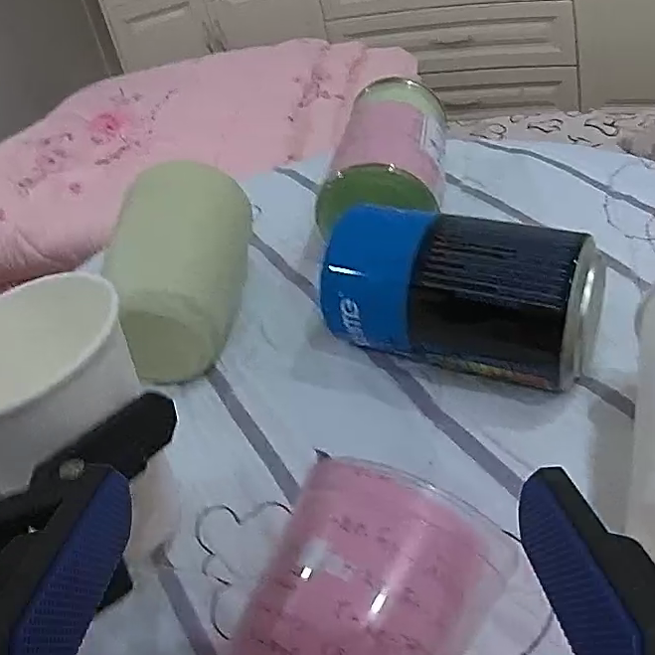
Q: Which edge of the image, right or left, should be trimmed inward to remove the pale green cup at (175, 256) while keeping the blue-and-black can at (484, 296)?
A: left
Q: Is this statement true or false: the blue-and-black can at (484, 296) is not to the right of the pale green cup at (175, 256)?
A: false
